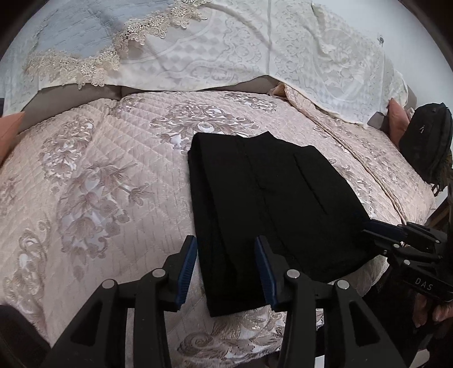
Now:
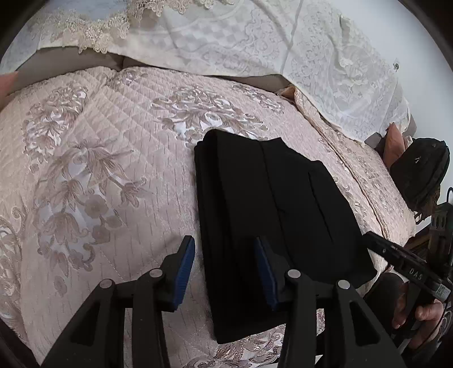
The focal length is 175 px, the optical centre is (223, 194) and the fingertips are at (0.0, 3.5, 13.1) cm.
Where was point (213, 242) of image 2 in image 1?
[203, 224]
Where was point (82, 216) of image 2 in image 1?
[97, 217]
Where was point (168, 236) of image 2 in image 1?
[167, 224]
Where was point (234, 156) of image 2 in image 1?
[218, 153]
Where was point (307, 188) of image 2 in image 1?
[294, 170]
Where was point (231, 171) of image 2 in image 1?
[215, 165]
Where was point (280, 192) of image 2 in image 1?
[263, 176]
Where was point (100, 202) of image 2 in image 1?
[112, 205]
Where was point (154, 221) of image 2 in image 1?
[155, 214]
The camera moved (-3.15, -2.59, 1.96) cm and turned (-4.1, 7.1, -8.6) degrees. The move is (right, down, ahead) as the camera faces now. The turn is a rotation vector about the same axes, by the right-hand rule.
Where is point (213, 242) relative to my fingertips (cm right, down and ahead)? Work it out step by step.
Match in image 1: (203, 224)
Lens distortion: small
With the camera's turn undone = (203, 224) rotated by (4.1, -7.1, 8.6) degrees = (178, 207)
Parallax in x = 178 - 213 = -35 px
Pixels from centre = 178 - 223 = -45 px
Depth = (focal length * move right - pixels from centre * move ahead) / parallax = (175 * (-3.15) - (-45) * 1.96) / (-35) = (-551.25 - (-88.2)) / (-35) = -463.05 / (-35) = 13.2 cm
Right of the camera = (x - centre x) * depth / focal length = (213 - 223) * 13.2 / 175 = -0.8 cm
Down from the camera = (y - centre y) * depth / focal length = (242 - 194) * 13.2 / 175 = 3.6 cm
From the fingertips = (right, down, depth) - fingertips = (-0.8, 3.6, 13.2) - (0.0, 3.5, 13.1) = (-0.8, 0.1, 0.1) cm
Would the fingertips close on that exact spot? yes
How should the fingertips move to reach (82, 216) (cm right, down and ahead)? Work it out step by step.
Match in image 1: (97, 217)
Lens distortion: too large to triangulate
Depth by eye: about 11.4 cm
Right of the camera: about -12.2 cm
Down from the camera: about 1.9 cm
From the fingertips = (right, down, depth) - fingertips = (-12.2, 1.9, 11.4) - (0.0, 3.5, 13.1) = (-12.2, -1.6, -1.7) cm
Would the fingertips close on that exact spot? no
